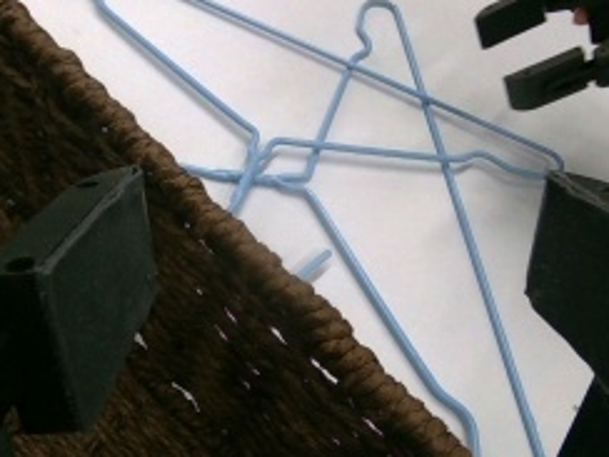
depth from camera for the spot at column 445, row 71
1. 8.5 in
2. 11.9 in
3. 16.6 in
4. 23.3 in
3

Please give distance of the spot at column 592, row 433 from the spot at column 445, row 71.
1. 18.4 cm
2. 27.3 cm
2

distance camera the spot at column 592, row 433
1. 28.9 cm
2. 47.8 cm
1

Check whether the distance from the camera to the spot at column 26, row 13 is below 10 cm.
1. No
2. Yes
1

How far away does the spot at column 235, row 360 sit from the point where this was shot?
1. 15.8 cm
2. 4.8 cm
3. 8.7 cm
1

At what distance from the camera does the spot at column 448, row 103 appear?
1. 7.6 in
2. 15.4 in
2

